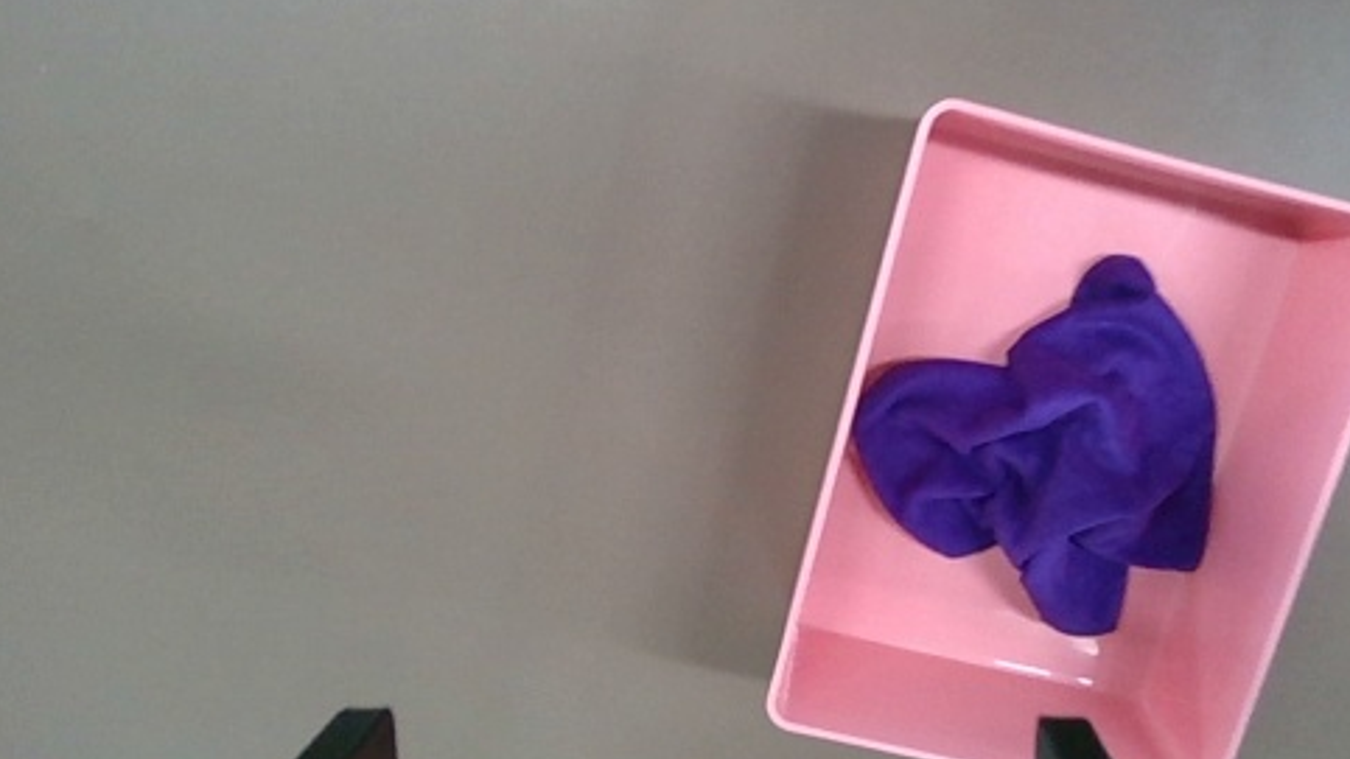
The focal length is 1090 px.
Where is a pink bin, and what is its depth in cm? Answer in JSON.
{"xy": [914, 651], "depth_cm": 64.1}
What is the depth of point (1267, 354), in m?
0.599
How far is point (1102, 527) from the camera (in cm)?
59.6
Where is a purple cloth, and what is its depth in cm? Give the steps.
Pixel: (1068, 455)
Edge pixels: (918, 540), (1211, 392)
Size in pixels = √((1211 - 918)² + (540 - 392)²) = 328 px
Actual size ≈ 18.0 cm
Distance from the camera = focal length · actual size / size in pixels = 1090 · 18.0 / 328 = 59.8 cm
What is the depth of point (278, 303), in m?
0.591
